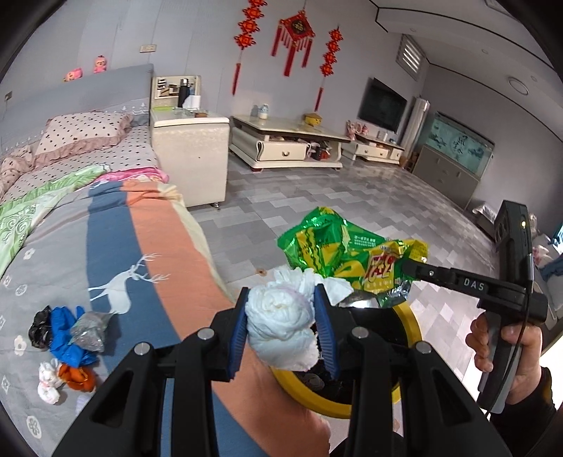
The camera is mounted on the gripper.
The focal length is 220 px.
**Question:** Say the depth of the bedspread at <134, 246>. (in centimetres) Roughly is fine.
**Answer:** 36 cm

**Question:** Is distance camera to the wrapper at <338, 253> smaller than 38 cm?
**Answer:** yes

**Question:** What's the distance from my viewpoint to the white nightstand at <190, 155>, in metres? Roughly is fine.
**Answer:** 1.09 m

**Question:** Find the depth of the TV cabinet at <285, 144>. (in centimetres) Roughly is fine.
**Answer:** 198 cm

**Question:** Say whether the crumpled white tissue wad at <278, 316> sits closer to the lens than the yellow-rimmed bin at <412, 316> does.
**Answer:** yes

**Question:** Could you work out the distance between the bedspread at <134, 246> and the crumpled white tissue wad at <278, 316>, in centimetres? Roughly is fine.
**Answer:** 39 cm

